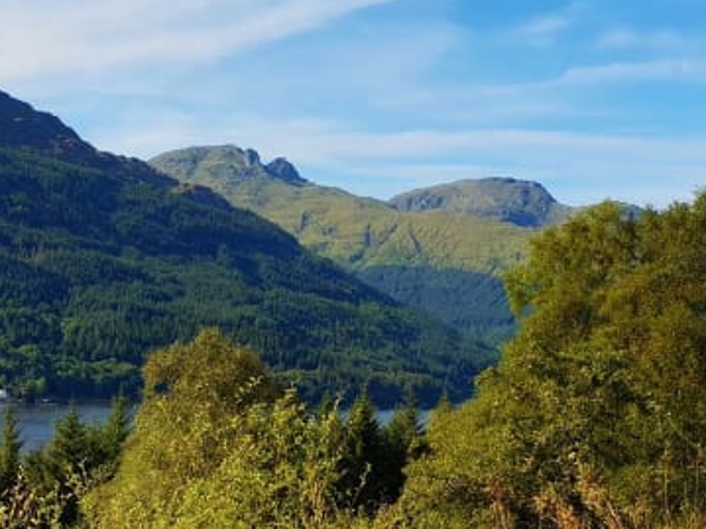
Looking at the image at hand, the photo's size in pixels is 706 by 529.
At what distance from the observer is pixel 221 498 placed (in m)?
9.23

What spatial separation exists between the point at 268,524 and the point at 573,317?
3174 centimetres

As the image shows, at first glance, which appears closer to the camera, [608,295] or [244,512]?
[244,512]

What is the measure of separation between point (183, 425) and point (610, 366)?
674 inches

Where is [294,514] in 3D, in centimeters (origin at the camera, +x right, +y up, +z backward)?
(-54, -227, -946)

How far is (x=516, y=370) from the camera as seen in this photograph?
2794 centimetres

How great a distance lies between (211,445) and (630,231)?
1826 centimetres

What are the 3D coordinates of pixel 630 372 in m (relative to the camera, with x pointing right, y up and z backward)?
(6.99, -2.73, -26.23)

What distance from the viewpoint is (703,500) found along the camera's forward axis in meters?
11.5

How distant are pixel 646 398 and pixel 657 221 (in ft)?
51.1

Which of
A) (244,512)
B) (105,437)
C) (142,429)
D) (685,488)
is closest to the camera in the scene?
(244,512)

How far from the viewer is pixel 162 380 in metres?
48.2

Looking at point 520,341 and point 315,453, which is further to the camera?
point 520,341

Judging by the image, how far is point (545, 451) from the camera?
914 inches

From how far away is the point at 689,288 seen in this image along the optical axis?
115ft

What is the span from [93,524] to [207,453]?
20.8 m

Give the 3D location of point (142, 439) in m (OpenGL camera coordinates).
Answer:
(-8.67, -7.23, -43.04)

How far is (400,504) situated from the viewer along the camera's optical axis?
34.3 ft

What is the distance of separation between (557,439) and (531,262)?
65.0ft

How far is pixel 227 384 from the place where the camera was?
4679 cm

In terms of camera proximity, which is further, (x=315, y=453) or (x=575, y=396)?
(x=575, y=396)

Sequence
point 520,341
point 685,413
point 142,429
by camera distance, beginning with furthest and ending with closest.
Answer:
1. point 142,429
2. point 520,341
3. point 685,413

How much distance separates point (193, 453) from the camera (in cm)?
2825
